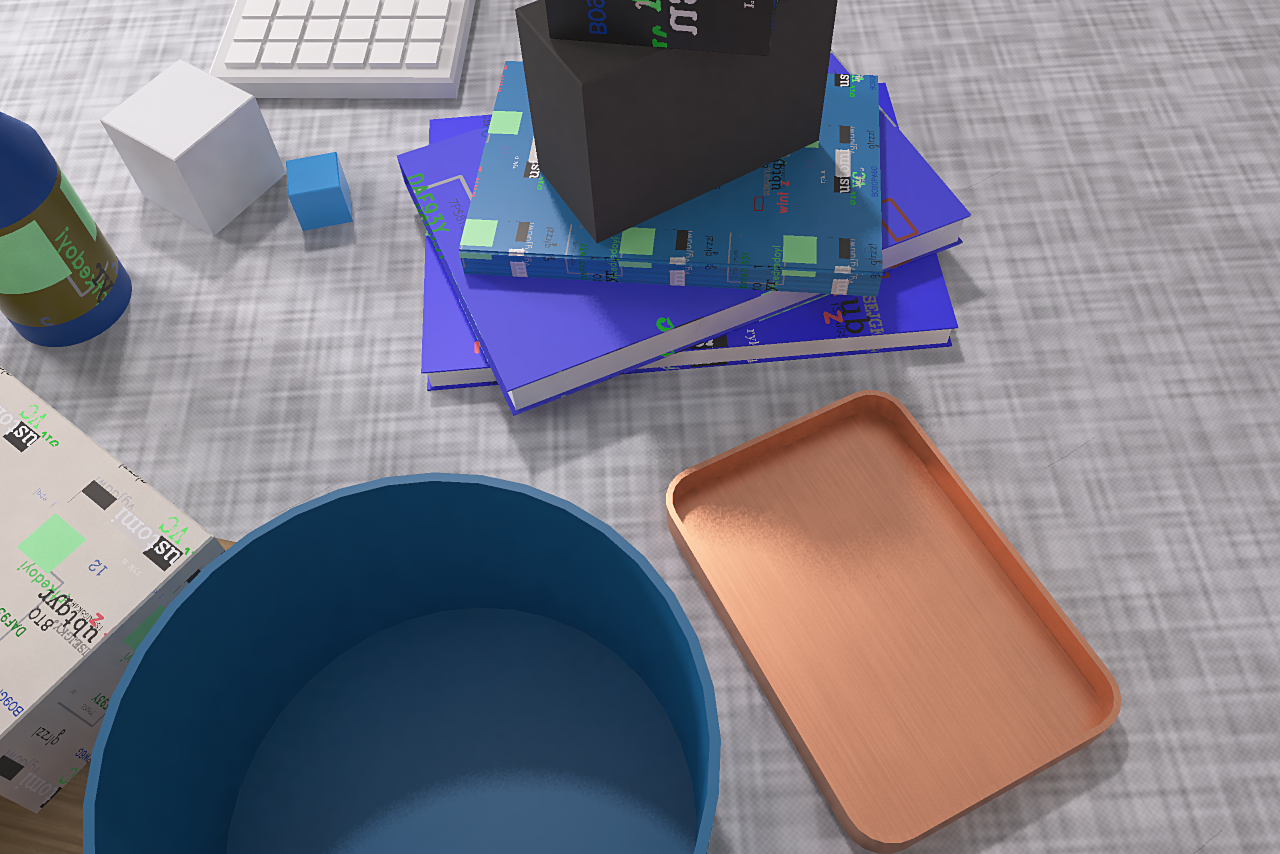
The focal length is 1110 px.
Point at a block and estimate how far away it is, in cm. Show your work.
Position in the image: (318, 191)
Edge pixels: (311, 156), (325, 226)
Apparent size = √((325 - 311)² + (226 - 156)²) = 71 px
Physical size ≈ 3.3 cm
Depth = focal length × physical size / apparent size = 1110 × 3.3 / 71 = 51.6 cm
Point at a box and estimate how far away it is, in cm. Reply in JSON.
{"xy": [668, 113], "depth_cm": 42.4}
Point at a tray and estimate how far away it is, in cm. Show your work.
Position in the image: (887, 619)
Edge pixels: (758, 683), (1006, 537)
Apparent size = √((1006 - 758)² + (683 - 537)²) = 288 px
Physical size ≈ 11.0 cm
Depth = focal length × physical size / apparent size = 1110 × 11.0 / 288 = 42.4 cm
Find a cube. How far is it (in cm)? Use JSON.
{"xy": [195, 146], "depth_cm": 49.7}
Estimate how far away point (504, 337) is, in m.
0.453
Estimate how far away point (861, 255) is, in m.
0.451
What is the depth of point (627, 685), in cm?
39.9
